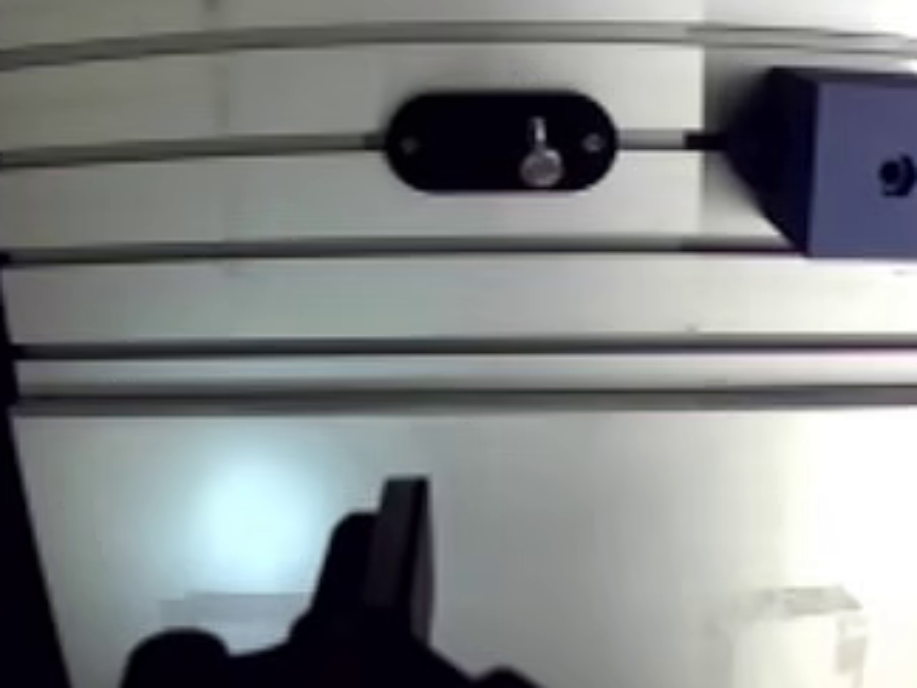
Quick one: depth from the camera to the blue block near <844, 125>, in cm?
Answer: 42.1 centimetres
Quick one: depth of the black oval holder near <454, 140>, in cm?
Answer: 47.8 centimetres
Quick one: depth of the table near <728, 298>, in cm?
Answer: 52.1 centimetres
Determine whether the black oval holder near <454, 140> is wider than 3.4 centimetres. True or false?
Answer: True
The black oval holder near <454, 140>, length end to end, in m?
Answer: 0.107 metres
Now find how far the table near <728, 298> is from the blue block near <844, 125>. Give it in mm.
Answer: 123 millimetres
